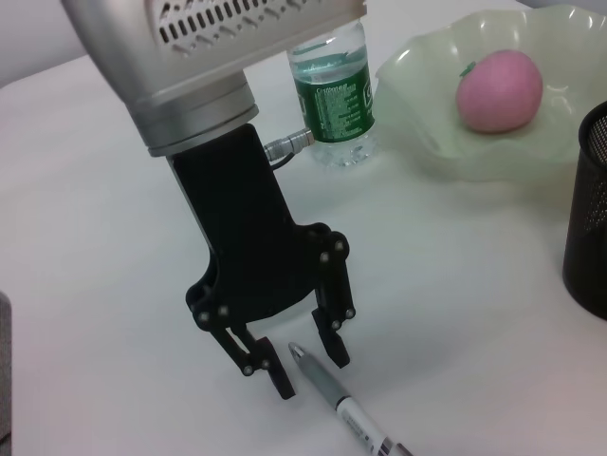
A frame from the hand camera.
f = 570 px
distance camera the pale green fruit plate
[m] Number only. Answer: 0.417
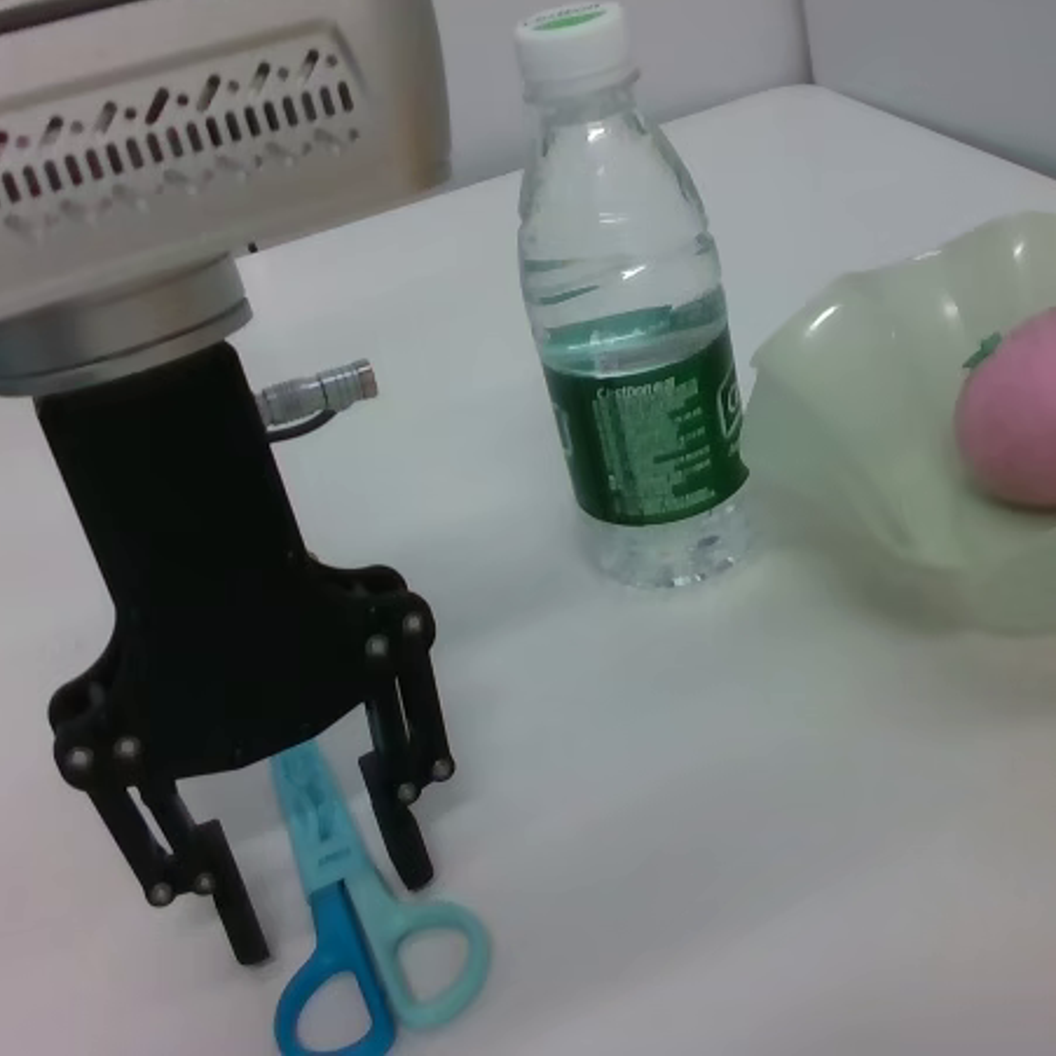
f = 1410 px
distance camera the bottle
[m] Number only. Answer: 0.406
